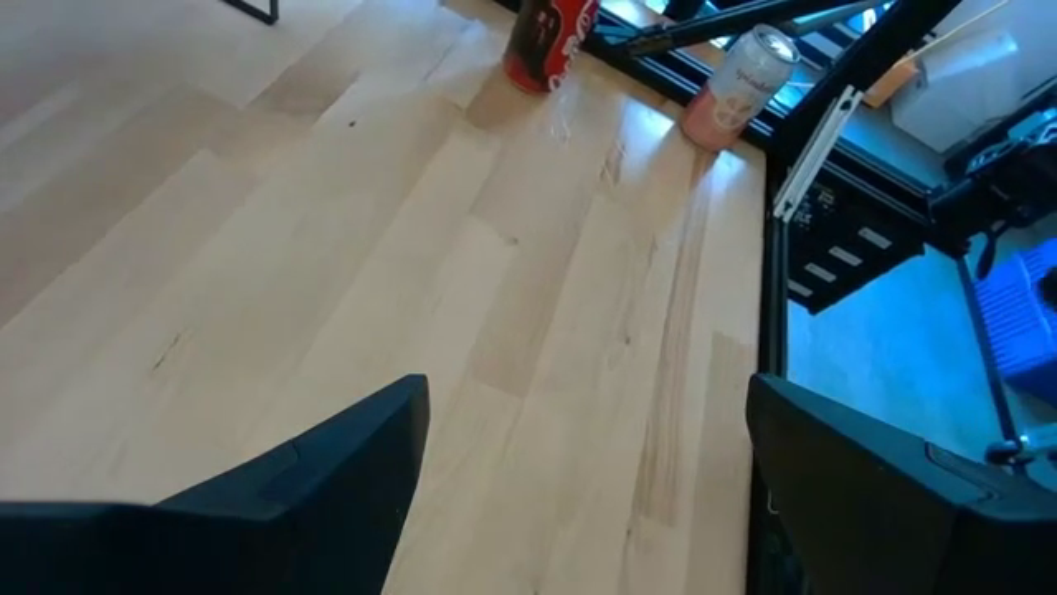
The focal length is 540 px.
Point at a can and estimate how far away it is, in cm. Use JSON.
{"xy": [753, 73], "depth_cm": 52.3}
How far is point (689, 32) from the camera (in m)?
0.571
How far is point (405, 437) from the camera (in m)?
0.092
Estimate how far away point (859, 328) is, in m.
1.920
